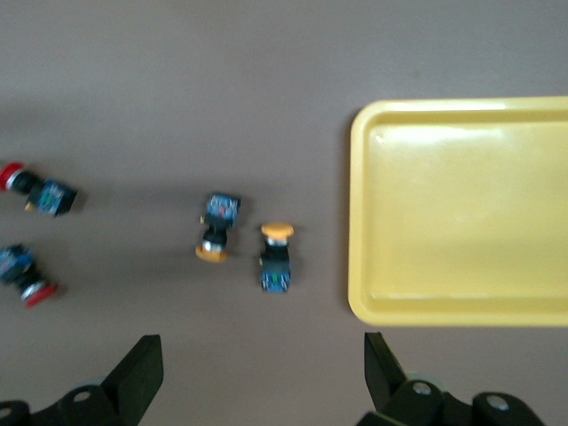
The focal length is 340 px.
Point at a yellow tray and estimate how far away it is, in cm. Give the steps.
Position in the image: (461, 203)
Edges: (457, 99), (457, 326)
Apparent size = 326 - 99 = 227 px
Actual size: about 26.7 cm
Depth = focal length * actual size / apparent size = 340 * 26.7 / 227 = 40.0 cm
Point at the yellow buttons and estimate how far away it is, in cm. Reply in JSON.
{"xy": [216, 229], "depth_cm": 41.1}
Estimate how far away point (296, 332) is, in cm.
46.0
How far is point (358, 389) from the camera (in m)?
0.468
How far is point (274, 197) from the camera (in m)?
0.431
